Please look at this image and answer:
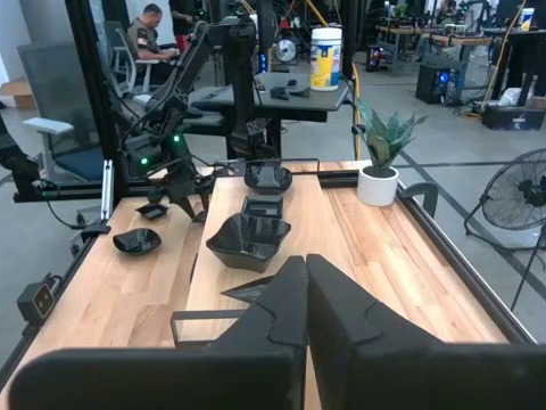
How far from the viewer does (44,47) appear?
1.856 meters

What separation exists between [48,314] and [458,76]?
5314 millimetres

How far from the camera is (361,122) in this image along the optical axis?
5.040 ft

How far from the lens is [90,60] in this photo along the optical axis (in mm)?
805

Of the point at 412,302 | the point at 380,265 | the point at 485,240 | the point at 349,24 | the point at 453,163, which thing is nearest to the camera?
the point at 412,302

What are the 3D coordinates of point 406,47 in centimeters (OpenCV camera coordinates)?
(217.7, -256.8, 599.9)

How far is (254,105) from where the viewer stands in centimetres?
89.8

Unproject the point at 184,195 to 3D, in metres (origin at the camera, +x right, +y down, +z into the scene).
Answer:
(-0.188, -0.021, 0.785)

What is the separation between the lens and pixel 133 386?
0.035m

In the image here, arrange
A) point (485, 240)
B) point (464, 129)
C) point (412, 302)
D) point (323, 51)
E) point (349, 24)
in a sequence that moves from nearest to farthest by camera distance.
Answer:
point (412, 302), point (323, 51), point (349, 24), point (485, 240), point (464, 129)

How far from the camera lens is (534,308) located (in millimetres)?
1764

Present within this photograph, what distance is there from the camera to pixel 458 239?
2.244 metres

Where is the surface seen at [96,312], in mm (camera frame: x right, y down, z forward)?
(-296, 180, 610)

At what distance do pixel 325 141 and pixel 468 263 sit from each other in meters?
2.933

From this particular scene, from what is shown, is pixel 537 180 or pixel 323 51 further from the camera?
pixel 537 180

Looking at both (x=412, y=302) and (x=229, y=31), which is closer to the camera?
(x=412, y=302)

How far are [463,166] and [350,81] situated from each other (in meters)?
2.166

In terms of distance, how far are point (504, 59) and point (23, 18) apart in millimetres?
5934

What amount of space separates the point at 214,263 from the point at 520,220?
87.53 inches

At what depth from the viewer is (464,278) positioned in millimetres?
664

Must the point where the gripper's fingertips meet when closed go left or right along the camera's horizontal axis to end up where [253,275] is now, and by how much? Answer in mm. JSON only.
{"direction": "left", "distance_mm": 34}

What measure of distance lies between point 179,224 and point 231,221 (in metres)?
0.381

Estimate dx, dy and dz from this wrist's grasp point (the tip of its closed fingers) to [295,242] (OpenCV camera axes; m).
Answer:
(0.021, 0.033, 0.413)

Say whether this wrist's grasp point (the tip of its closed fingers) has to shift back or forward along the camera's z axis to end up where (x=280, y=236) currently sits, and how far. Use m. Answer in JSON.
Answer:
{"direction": "forward", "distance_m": 0.367}

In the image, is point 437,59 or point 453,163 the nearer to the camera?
point 453,163

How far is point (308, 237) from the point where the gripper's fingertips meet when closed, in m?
0.427

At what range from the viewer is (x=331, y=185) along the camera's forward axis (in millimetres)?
1007
